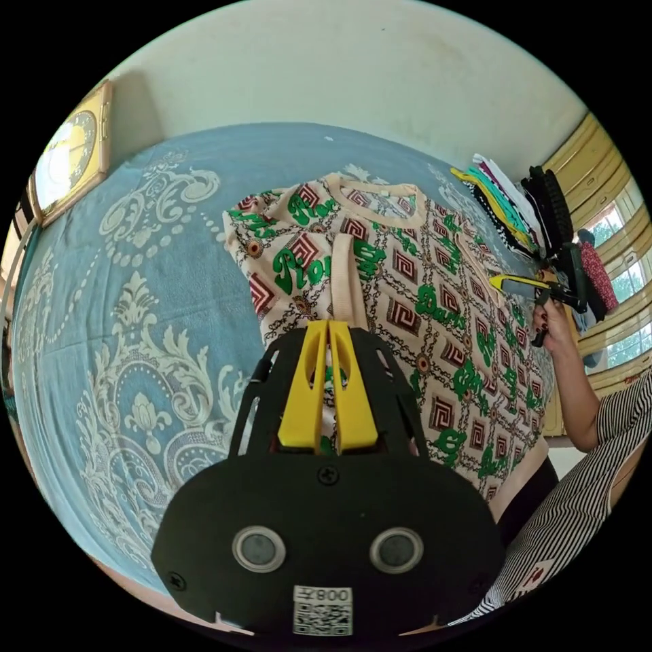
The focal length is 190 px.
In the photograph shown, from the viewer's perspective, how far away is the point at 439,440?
0.700ft

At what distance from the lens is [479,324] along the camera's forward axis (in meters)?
0.286

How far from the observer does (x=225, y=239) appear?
0.216 m

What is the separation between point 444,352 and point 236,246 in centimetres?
31.4

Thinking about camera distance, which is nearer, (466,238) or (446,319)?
(446,319)

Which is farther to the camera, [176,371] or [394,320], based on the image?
[394,320]

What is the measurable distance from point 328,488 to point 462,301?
0.357 m

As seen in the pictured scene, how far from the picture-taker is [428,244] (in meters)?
0.310

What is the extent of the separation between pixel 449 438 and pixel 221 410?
29.6 cm

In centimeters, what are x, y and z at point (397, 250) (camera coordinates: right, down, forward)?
(11.1, -13.2, 27.9)

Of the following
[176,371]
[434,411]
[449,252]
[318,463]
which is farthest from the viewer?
[449,252]

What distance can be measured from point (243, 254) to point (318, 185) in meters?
0.182

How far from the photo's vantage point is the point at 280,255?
0.218 m

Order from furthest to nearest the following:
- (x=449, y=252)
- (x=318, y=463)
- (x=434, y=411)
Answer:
(x=449, y=252), (x=434, y=411), (x=318, y=463)

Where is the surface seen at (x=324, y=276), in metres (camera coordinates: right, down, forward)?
(-0.005, -0.066, 0.218)

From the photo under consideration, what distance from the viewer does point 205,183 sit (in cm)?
23.2

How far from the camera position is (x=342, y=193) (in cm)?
28.5

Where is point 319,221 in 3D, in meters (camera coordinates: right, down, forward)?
(-0.014, -0.164, 0.256)

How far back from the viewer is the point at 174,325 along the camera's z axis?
0.574 feet

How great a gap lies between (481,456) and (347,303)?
0.343m

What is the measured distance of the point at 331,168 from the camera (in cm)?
31.0

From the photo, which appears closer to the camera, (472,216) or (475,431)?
(475,431)

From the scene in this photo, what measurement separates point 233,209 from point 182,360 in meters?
0.218
